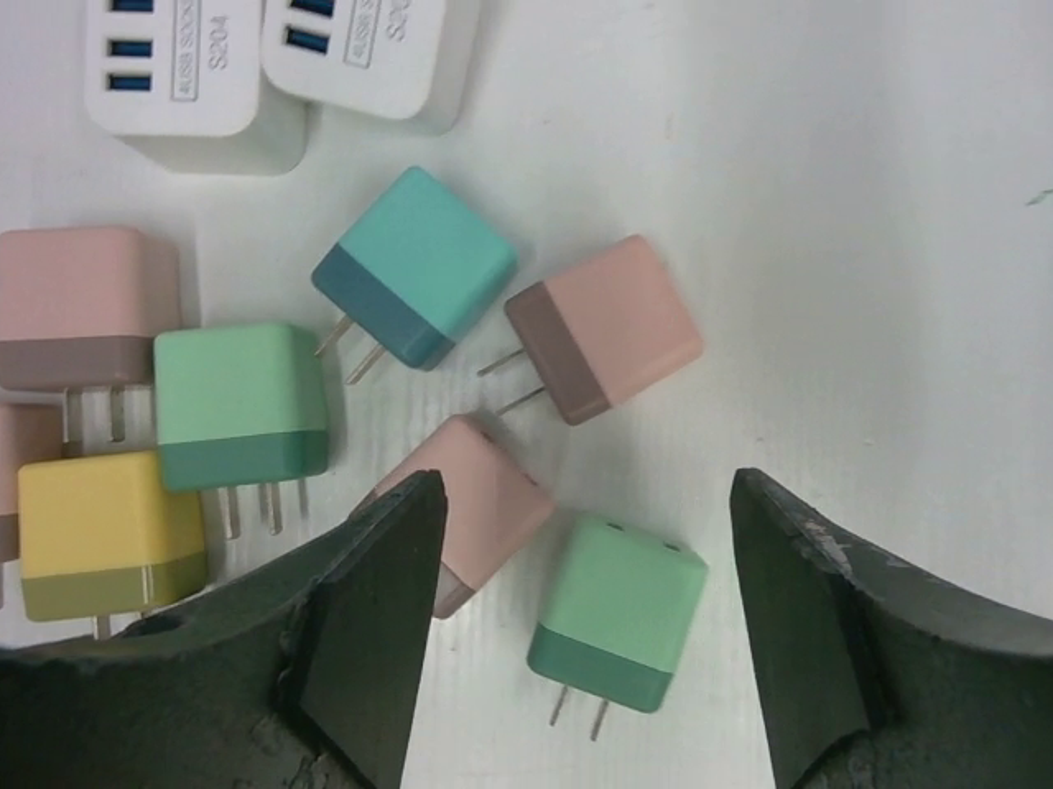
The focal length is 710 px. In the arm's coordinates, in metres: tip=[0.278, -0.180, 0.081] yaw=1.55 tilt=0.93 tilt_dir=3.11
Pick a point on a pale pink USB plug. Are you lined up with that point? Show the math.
Pale pink USB plug: at (84, 278)
Where the gripper would land if lowered vertically: (589, 467)
Error right in the picture: about -0.141 m
Error up in the picture: about 0.055 m
Picture right, in the arm's axes = (cos(yaw), sin(yaw)) = (cos(1.55), sin(1.55)) = (0.021, 1.000)
Picture up, in the arm's axes = (-sin(yaw), cos(yaw)) = (-1.000, 0.021)
Move = error right * picture right + error up * picture up = -0.141 * (0.021, 1.000) + 0.055 * (-1.000, 0.021) = (-0.058, -0.140) m
Goal = tip + move = (0.278, -0.180) + (-0.058, -0.140) = (0.220, -0.320) m
Distance to move = sqrt((-0.058)^2 + (-0.140)^2) = 0.152 m
Lined up (within 0.02 m)? 0.152 >= 0.02, so no
